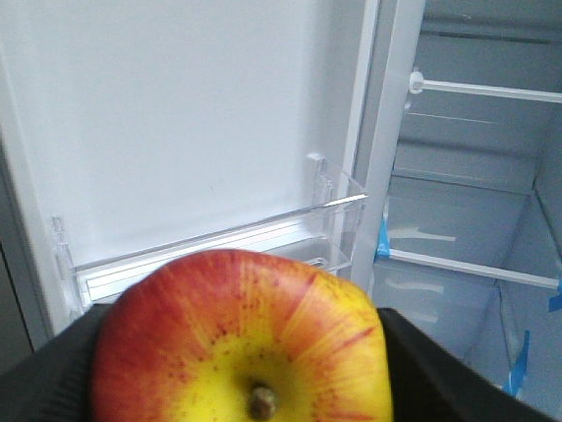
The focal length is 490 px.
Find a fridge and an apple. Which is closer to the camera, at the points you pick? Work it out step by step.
Fridge: at (370, 141), depth ≈ 53.3 cm
Apple: at (240, 360), depth ≈ 9.3 cm
Compare the depths: 9.3 < 53.3
Closer to the camera: apple
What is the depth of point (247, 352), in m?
0.093
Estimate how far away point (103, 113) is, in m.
0.390
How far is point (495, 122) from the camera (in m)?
1.025
